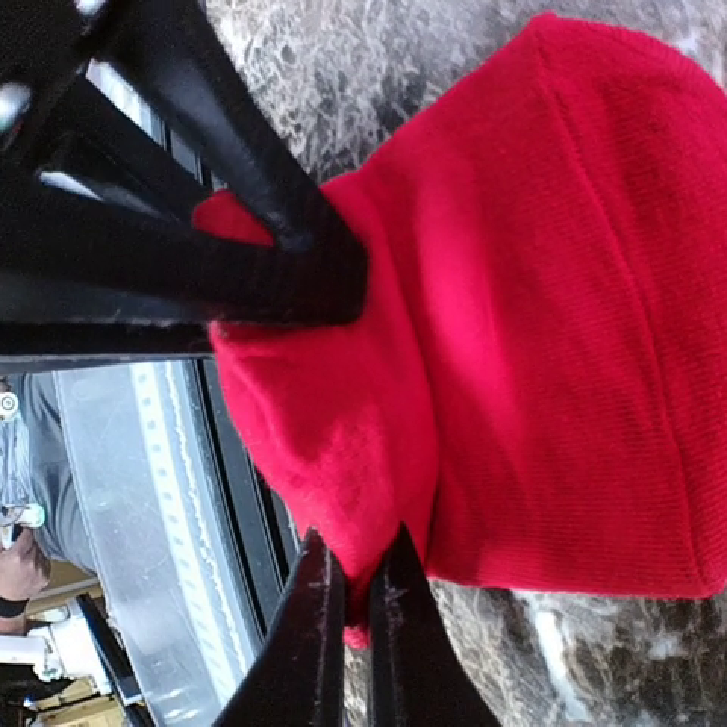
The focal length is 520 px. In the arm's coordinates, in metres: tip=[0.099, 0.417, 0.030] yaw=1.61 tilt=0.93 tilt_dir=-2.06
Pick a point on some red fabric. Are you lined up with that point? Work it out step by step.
Red fabric: pixel (573, 386)
Where the gripper would land if lowered vertically: (427, 520)
Offset right in the image ≈ 0.024 m
Offset up in the image ≈ 0.029 m
Image right, in the arm's axes = (cos(yaw), sin(yaw)) = (cos(1.61), sin(1.61)) = (-0.039, 0.999)
Image up, in the arm's axes = (-sin(yaw), cos(yaw)) = (-0.999, -0.039)
Move = offset right × image right + offset up × image up = 0.024 × (-0.039, 0.999) + 0.029 × (-0.999, -0.039) = (-0.030, 0.023) m
Goal = tip + move = (0.099, 0.417) + (-0.030, 0.023) = (0.069, 0.440) m
Length of the move = √((-0.030)² + 0.023²) = 0.038 m
Lined up (within 0.02 m)? 0.038 ≥ 0.02, so no
